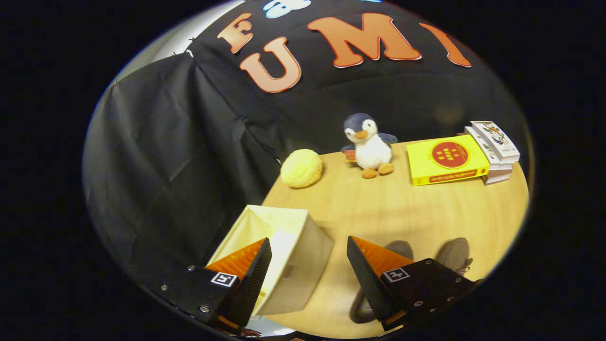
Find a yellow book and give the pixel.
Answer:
(444, 160)

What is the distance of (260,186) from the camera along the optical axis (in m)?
0.963

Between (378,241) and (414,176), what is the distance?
0.224 metres

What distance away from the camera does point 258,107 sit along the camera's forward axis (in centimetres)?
76.6

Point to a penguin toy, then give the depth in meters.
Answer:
(370, 146), 0.443 meters

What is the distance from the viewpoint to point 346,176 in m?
0.544

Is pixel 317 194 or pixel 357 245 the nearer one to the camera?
pixel 357 245

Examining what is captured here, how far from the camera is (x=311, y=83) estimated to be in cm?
54.6

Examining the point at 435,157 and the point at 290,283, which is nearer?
the point at 290,283

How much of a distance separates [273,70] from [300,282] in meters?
0.847

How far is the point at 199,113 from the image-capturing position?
2.205 feet

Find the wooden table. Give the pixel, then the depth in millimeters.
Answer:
[379, 208], 387 millimeters

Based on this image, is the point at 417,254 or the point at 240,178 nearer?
the point at 417,254

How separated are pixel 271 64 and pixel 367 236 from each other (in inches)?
32.58

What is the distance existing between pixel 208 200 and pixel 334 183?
0.672 meters

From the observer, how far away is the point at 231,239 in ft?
1.100

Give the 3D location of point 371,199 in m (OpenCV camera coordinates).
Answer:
(0.187, 0.075, 0.422)

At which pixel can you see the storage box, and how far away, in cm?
(289, 255), 21.2 cm

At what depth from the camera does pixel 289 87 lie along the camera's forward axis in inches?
23.35

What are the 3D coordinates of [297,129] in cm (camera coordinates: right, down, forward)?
(-5.8, -29.6, 81.2)

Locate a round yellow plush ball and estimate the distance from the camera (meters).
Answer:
(301,168), 0.533 meters

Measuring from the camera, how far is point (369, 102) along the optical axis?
20.70 inches
